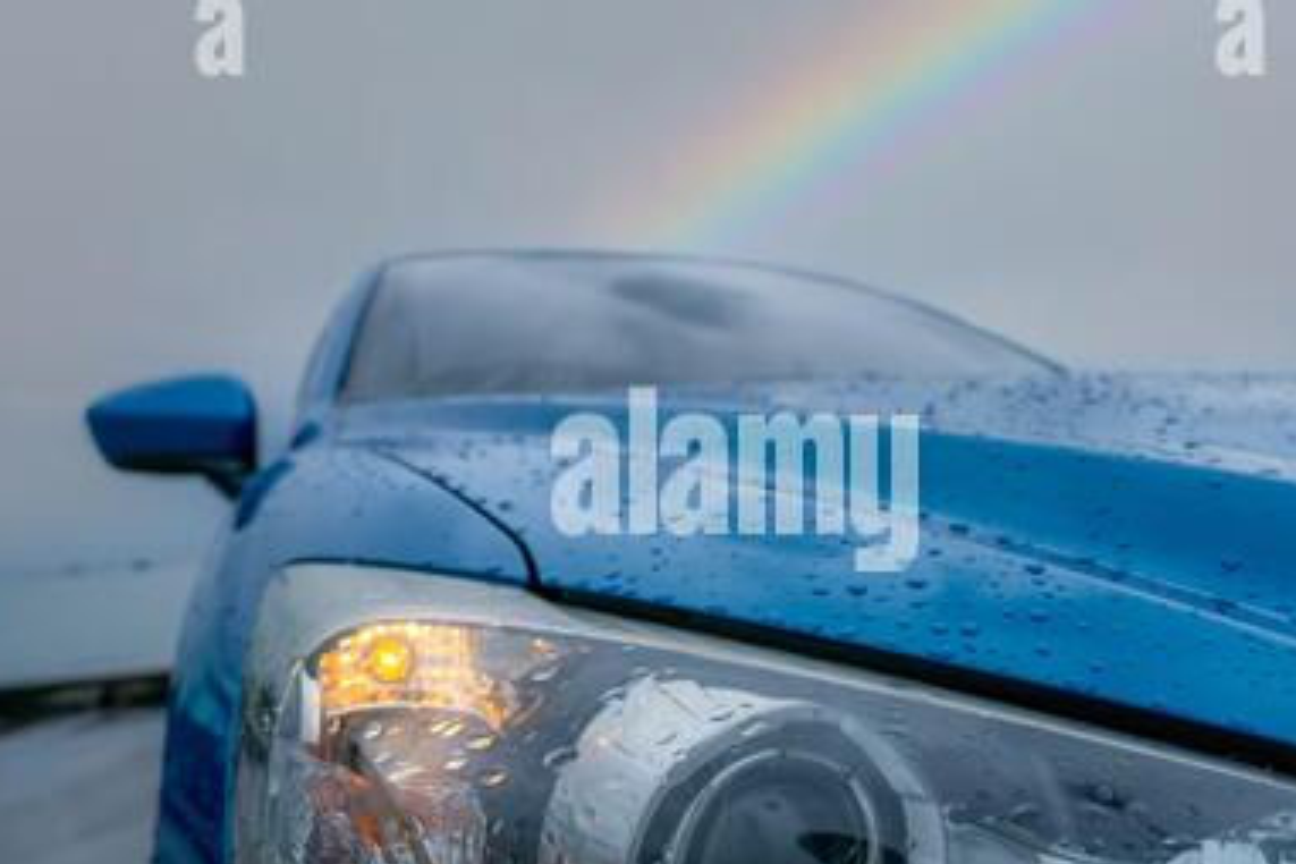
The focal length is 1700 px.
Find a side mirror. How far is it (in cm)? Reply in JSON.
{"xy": [181, 430], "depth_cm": 250.1}
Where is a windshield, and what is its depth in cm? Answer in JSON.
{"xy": [641, 331], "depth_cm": 250.9}
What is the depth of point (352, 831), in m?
1.343
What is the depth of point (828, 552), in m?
1.408
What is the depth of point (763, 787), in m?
1.301
